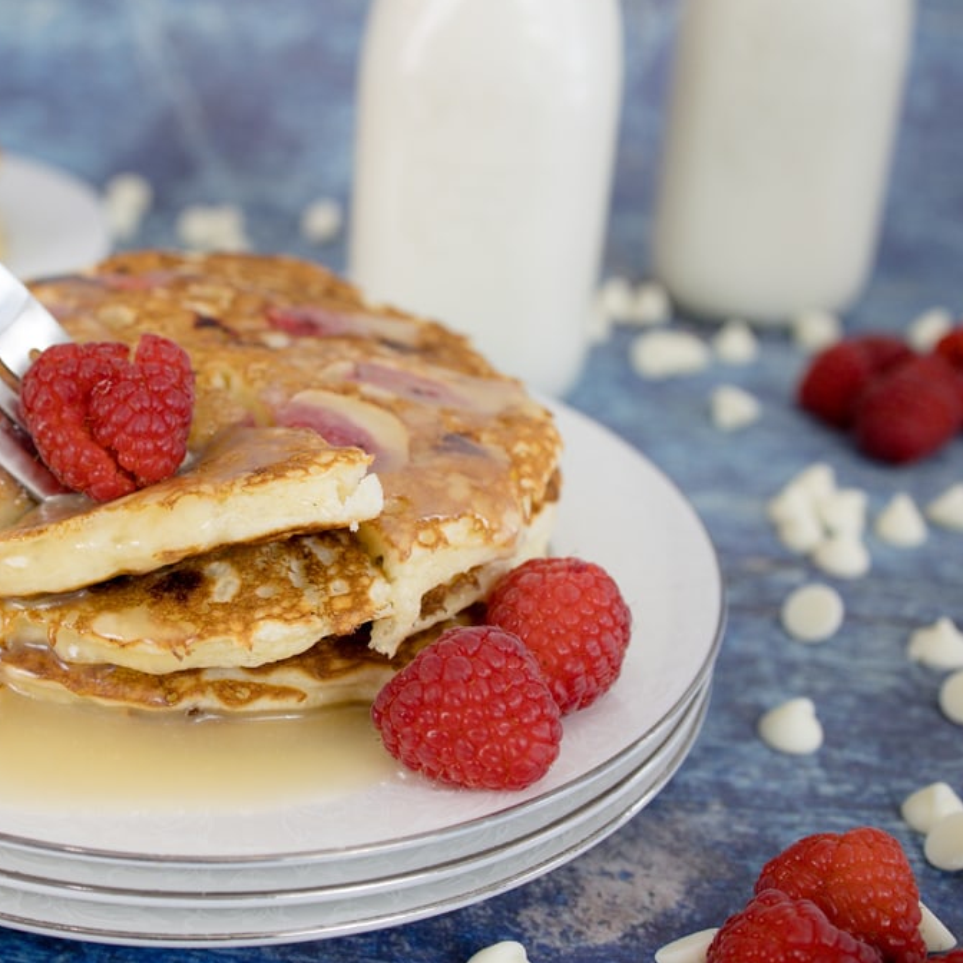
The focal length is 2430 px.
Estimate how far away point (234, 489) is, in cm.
36.8
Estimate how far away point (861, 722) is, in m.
0.441
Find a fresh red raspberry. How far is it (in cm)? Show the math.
Position in the image: (470, 711)
Opposite edges: (380, 692), (562, 730)
Size in pixels = √((562 − 380)² + (730 − 692)²) = 186 px
True size ≈ 2.7 cm
Depth = focal length × true size ÷ size in pixels = 2430 × 2.7 ÷ 186 = 35.3 cm
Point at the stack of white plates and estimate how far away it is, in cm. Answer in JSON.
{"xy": [219, 844], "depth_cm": 34.9}
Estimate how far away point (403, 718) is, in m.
0.361
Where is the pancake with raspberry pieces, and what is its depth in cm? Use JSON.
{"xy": [254, 505], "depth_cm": 36.9}
